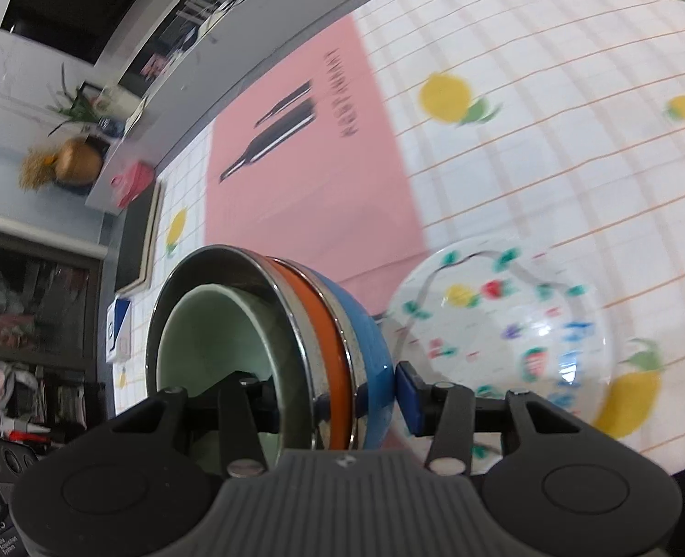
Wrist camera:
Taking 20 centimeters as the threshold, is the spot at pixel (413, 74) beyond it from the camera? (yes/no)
yes
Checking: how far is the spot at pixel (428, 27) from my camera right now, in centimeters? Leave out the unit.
29.8
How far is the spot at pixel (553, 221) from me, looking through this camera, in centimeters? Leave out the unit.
20.1
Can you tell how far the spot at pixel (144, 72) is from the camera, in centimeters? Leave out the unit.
145.7
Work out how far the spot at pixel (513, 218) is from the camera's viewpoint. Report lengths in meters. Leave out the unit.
0.219
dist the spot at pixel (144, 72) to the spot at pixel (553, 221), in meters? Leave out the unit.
2.113
